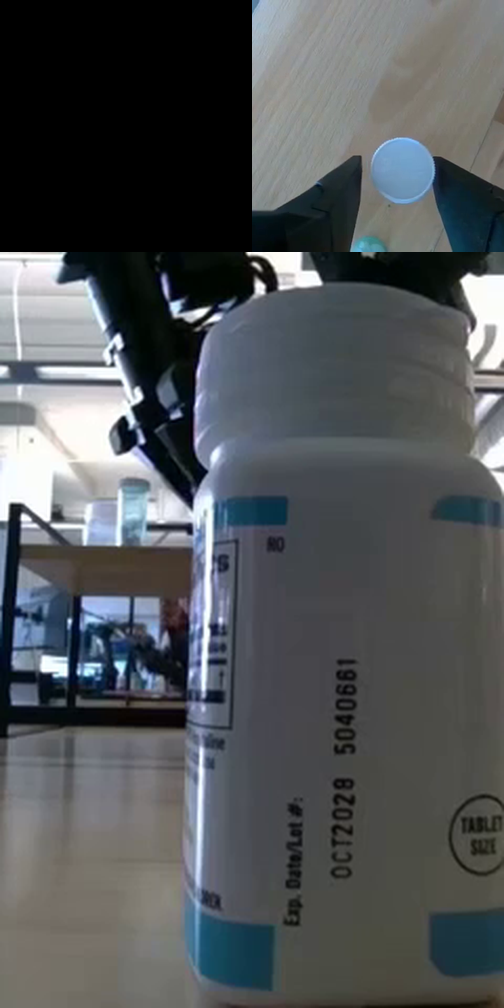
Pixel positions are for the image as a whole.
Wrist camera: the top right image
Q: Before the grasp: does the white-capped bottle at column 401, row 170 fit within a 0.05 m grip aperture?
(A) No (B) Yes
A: B
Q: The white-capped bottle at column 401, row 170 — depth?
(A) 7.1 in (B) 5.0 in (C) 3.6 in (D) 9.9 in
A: C
